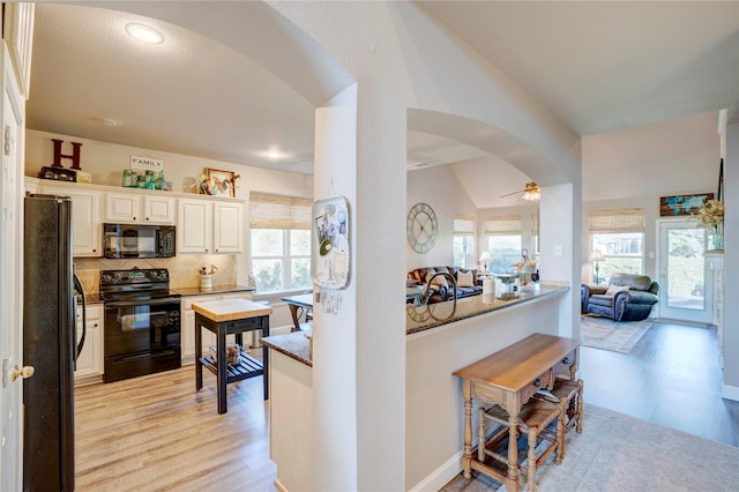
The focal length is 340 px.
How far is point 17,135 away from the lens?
1.52 meters

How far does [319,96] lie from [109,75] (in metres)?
1.82

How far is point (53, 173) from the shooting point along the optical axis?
3.37 meters

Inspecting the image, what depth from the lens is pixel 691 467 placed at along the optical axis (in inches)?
88.1

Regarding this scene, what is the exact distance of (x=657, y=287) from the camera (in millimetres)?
6512

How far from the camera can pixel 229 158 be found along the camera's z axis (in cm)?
456

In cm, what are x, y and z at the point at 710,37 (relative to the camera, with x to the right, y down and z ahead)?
(192, -117, 193)

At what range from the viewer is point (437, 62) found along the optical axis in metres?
1.75

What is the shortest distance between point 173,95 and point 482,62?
2.25m

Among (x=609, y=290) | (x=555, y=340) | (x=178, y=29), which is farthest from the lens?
(x=609, y=290)

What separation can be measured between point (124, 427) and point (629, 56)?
4.38 metres

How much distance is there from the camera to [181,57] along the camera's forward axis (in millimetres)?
2119

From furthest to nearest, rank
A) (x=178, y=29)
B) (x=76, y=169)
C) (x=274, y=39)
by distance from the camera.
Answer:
1. (x=76, y=169)
2. (x=178, y=29)
3. (x=274, y=39)

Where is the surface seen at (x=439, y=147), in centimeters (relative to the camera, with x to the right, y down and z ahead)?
(79, -111, 388)

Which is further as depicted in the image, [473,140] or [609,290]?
[609,290]

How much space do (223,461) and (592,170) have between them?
7899 millimetres

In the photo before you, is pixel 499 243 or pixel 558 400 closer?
pixel 558 400

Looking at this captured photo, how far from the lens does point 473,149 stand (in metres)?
3.93

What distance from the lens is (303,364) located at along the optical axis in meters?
1.73

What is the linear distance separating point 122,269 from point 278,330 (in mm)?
2154

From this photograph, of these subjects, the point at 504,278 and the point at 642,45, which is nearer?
the point at 642,45

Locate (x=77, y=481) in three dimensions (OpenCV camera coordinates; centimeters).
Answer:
(-177, 143, 209)

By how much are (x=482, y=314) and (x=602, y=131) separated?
8.17 feet
